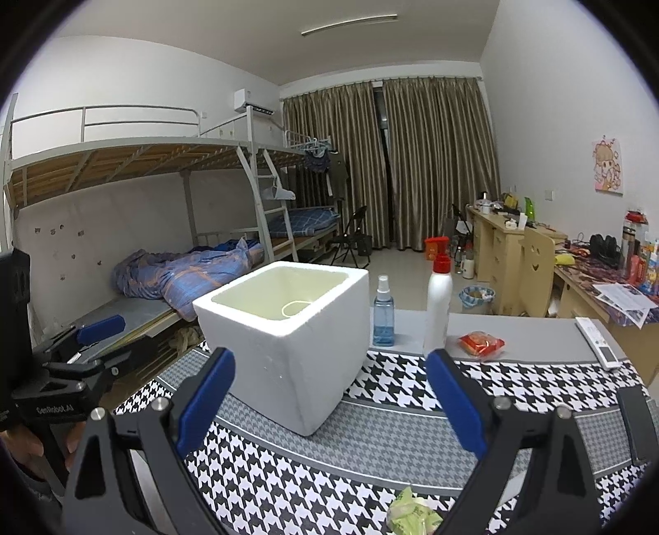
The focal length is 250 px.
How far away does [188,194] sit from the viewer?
229.5 cm

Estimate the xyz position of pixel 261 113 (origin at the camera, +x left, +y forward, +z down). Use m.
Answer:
(1.073, 3.232, -2.614)

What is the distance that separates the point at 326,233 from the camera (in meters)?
3.433

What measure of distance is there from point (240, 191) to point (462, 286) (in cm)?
293.3

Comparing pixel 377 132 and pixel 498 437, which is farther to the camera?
pixel 377 132

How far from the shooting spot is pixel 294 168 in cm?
396.4

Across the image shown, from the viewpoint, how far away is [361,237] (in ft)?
10.964

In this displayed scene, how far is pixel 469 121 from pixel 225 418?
4.099m

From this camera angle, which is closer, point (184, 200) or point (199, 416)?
point (199, 416)

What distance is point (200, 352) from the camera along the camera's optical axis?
45.4 centimetres

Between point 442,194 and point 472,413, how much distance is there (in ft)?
12.516

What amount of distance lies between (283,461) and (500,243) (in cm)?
193.7

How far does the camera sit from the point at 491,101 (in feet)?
7.570

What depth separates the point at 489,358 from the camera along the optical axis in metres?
0.353

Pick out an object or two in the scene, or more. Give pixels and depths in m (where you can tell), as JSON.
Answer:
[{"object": "box", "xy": [288, 350], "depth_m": 0.216}, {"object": "blue spray bottle", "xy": [383, 315], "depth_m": 0.421}, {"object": "red packet", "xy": [480, 344], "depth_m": 0.360}, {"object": "white pump bottle", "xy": [438, 305], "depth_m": 0.343}, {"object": "white remote", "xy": [597, 342]}]

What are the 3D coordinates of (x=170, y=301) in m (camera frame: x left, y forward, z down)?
(0.953, 1.292, 0.126)

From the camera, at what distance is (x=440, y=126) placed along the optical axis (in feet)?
9.554

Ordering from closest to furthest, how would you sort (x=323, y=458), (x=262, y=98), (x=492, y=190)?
(x=323, y=458)
(x=492, y=190)
(x=262, y=98)
